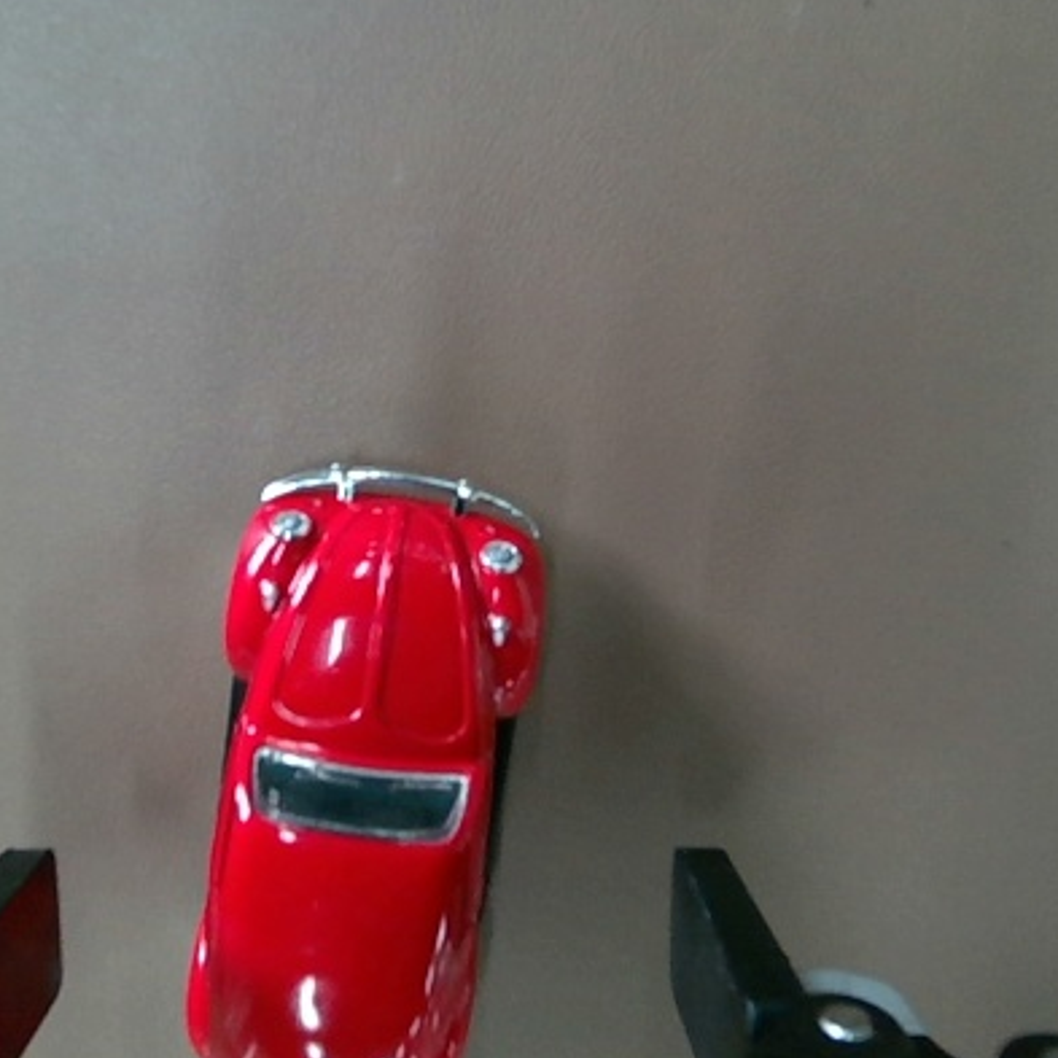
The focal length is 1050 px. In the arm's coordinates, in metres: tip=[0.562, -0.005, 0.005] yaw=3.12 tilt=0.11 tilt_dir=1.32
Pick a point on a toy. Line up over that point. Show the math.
Toy: at (359, 817)
Spot straight below the gripper: (368, 871)
Gap right in the picture ≈ 0.002 m
Gap up in the picture ≈ 0.023 m
Picture right, in the arm's axes = (cos(yaw), sin(yaw)) = (cos(3.12), sin(3.12)) = (-1.000, 0.022)
Picture up, in the arm's axes = (-sin(yaw), cos(yaw)) = (-0.022, -1.000)
Move = gap right × picture right + gap up × picture up = 0.002 × (-1.000, 0.022) + 0.023 × (-0.022, -1.000) = (-0.003, -0.023) m
New position = tip + move = (0.562, -0.005) + (-0.003, -0.023) = (0.559, -0.028) m
Length of the move = √((-0.003)² + (-0.023)²) = 0.023 m
Already lined up (within 0.02 m)? 0.023 ≥ 0.02, so no
